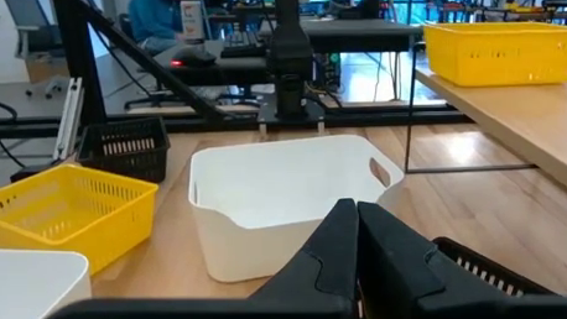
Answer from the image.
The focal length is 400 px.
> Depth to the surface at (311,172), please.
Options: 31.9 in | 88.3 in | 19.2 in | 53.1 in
19.2 in
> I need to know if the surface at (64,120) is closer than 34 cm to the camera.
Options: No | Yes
No
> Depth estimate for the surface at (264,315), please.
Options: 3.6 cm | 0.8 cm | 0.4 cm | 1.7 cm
3.6 cm
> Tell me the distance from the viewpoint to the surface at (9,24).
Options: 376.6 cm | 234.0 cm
376.6 cm
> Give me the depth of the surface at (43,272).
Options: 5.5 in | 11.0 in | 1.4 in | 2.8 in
11.0 in
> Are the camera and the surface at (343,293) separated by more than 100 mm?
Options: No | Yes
No
